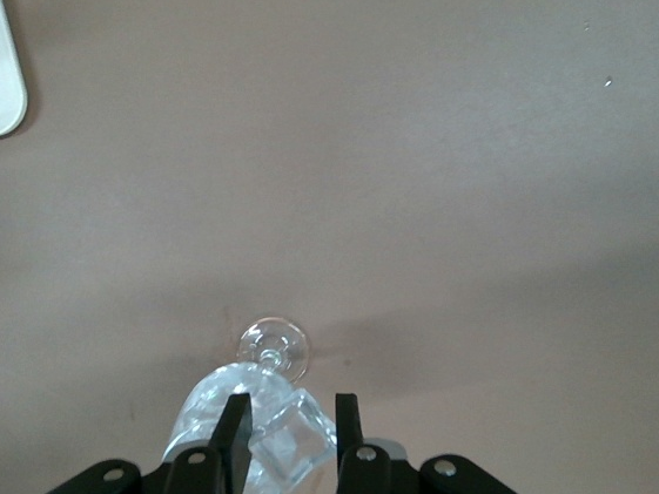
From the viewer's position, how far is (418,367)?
1.396ft

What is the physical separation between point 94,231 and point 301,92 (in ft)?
0.764

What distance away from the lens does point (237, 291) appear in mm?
424

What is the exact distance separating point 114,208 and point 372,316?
261 millimetres

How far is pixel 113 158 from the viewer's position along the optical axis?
0.416m

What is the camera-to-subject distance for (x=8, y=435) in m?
0.447

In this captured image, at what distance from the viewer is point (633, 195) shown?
0.404 metres

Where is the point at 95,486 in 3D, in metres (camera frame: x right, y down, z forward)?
(-0.053, 0.055, 0.101)

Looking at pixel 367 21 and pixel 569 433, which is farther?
pixel 569 433

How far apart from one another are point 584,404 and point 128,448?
44.2 cm

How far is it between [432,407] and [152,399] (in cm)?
27.1

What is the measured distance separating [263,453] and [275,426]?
12mm

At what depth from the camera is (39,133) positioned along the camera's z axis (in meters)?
0.416

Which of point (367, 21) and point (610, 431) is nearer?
point (367, 21)

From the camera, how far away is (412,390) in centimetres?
42.8

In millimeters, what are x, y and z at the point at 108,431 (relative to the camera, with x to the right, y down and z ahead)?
(-220, 183, 443)

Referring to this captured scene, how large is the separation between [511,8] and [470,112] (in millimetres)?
92

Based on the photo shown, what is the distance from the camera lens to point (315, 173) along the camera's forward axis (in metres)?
0.411

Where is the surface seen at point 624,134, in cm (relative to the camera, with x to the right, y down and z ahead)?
(25.8, -9.9, 39.9)

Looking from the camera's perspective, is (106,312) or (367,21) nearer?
(367,21)

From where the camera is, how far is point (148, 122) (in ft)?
1.351
